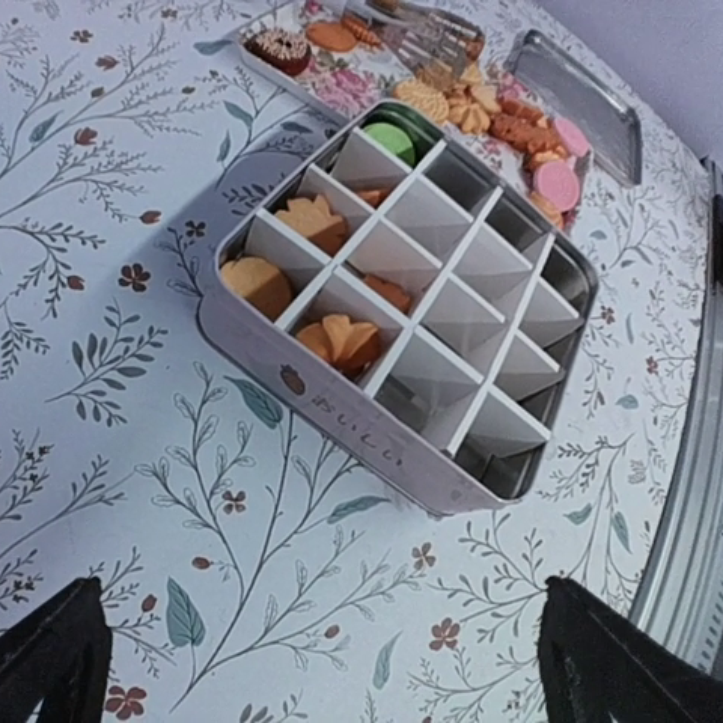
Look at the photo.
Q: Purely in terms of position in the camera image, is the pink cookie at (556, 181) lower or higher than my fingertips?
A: Higher.
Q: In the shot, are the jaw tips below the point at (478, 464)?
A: Yes.
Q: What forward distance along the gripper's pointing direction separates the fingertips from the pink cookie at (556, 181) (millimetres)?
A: Approximately 341mm.
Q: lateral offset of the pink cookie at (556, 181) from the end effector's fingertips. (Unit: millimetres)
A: 191mm to the right.
